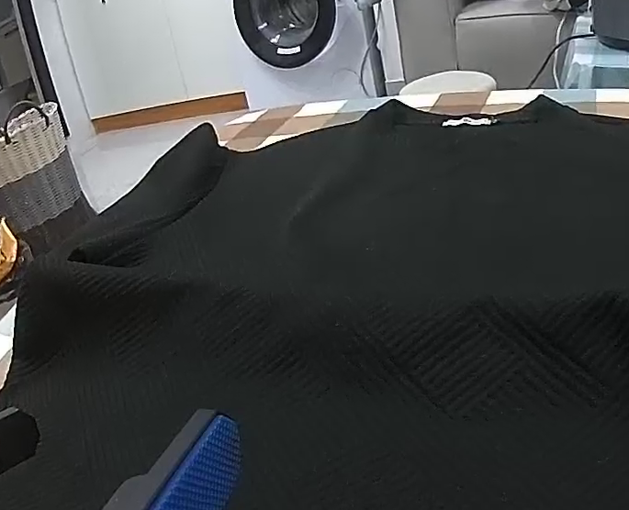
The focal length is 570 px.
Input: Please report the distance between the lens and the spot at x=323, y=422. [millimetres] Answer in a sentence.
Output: The distance from the camera to the spot at x=323, y=422 is 266 mm.
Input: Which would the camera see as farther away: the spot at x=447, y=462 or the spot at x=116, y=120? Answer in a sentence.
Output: Between the spot at x=447, y=462 and the spot at x=116, y=120, the one lying at greater depth is the spot at x=116, y=120.
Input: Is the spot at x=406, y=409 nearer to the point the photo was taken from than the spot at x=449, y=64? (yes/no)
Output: yes
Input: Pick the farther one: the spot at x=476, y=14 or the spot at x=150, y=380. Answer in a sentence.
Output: Of the spot at x=476, y=14 and the spot at x=150, y=380, the more distant from the viewpoint is the spot at x=476, y=14.
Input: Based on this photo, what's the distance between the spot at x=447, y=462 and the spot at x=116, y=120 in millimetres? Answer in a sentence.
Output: Measured point to point, the spot at x=447, y=462 and the spot at x=116, y=120 are 3453 mm apart.
